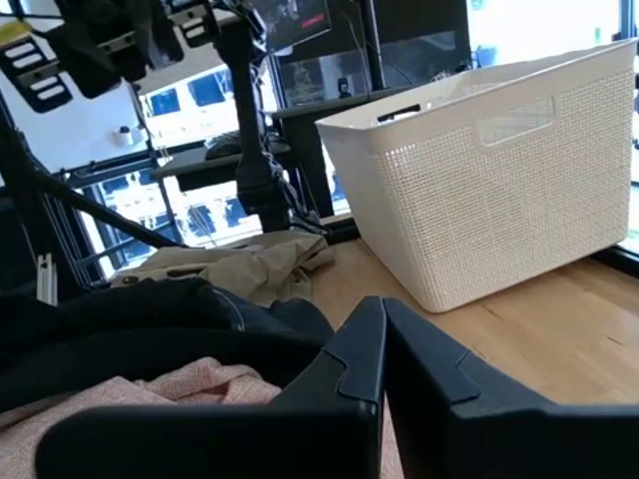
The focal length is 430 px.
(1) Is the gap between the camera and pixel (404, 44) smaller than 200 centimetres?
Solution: No
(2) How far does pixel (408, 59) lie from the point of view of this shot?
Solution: Around 343.0 centimetres
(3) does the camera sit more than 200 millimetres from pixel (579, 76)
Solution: Yes
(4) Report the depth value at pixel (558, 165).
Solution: Around 40.8 centimetres
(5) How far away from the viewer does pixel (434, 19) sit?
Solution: Around 337.0 centimetres
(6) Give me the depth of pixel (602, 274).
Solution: Around 47.5 centimetres
